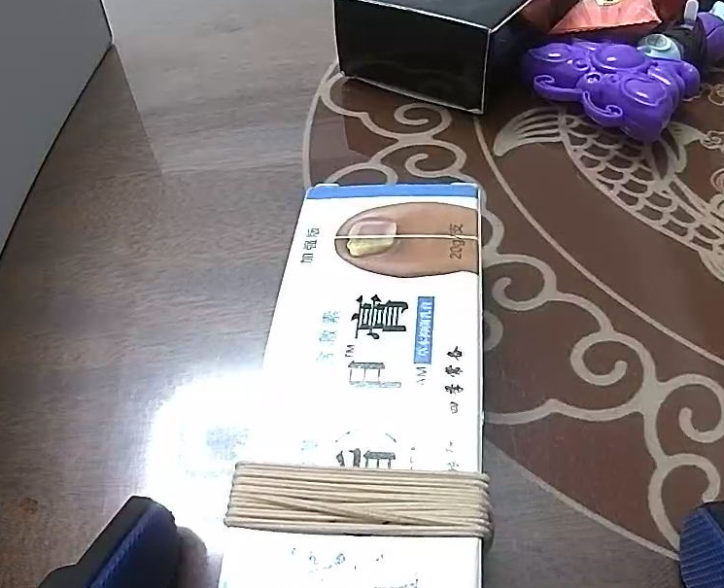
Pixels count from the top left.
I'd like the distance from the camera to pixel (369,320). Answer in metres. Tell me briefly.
From where the picture was taken, pixel (369,320) is about 0.121 meters away.
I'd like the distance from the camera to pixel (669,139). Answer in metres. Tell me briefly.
From where the picture was taken, pixel (669,139) is about 0.205 meters away.
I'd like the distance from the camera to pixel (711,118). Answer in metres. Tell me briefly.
From where the picture was taken, pixel (711,118) is about 0.214 meters away.
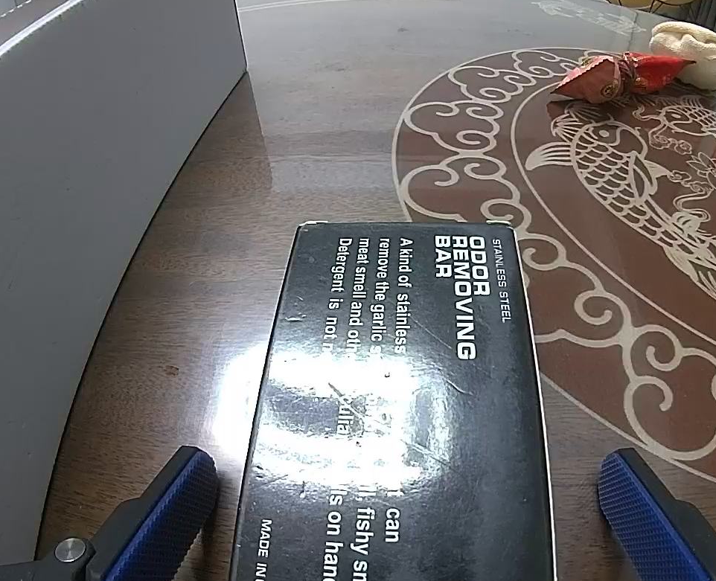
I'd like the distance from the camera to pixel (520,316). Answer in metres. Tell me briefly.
From where the picture was taken, pixel (520,316) is about 0.113 meters away.
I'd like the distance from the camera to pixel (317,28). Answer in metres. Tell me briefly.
From where the picture was taken, pixel (317,28) is about 0.363 meters away.
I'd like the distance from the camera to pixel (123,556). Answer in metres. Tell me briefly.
From where the picture was taken, pixel (123,556) is about 0.068 meters away.
